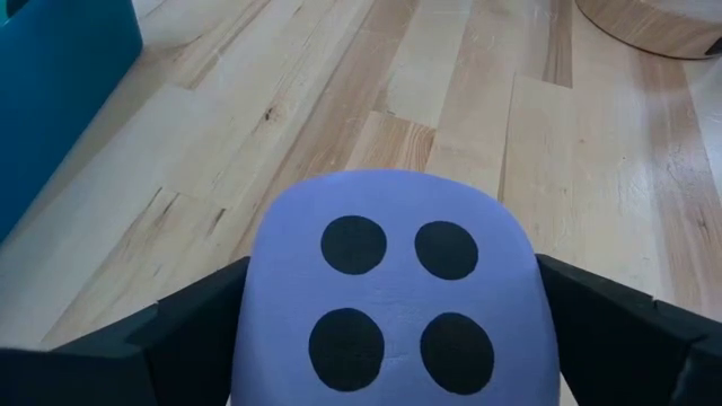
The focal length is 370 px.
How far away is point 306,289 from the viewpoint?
0.09 m

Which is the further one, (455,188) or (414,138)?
(414,138)

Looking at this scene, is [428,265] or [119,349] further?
[428,265]

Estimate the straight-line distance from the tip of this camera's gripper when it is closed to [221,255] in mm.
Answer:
103

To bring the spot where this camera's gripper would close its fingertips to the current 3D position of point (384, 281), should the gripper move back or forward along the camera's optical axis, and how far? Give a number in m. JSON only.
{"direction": "back", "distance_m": 0.021}

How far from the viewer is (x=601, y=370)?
0.08 meters

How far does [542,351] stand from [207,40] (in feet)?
0.91

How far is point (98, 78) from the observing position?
0.21 meters

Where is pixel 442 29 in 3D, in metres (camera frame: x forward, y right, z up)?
(0.290, 0.063, 0.141)

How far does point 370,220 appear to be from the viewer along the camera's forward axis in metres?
0.10

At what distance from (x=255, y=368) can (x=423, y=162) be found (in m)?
0.16

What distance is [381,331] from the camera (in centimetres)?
8.3

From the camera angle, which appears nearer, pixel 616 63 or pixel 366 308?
pixel 366 308

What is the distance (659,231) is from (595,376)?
173 millimetres

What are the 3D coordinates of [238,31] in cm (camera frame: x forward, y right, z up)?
(26.7, -9.2, 12.9)

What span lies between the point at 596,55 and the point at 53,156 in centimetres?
37.4

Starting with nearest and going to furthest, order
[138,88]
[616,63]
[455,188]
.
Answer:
[455,188] < [138,88] < [616,63]

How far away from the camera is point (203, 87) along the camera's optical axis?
23.4 centimetres

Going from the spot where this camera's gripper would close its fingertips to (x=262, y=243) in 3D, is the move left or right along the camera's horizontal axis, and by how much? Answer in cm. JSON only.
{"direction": "left", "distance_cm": 3.6}

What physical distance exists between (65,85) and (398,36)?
21.4 centimetres

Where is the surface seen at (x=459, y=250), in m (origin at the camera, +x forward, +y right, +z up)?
(0.095, 0.025, -0.012)

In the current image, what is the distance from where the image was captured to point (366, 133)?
0.738 feet

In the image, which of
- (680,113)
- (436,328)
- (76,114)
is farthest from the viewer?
(680,113)

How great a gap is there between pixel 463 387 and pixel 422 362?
1.0cm

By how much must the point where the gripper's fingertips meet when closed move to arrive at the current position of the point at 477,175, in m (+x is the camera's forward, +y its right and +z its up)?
(0.106, 0.057, 0.037)

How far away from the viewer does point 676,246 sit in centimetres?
20.2

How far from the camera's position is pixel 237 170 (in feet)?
0.66
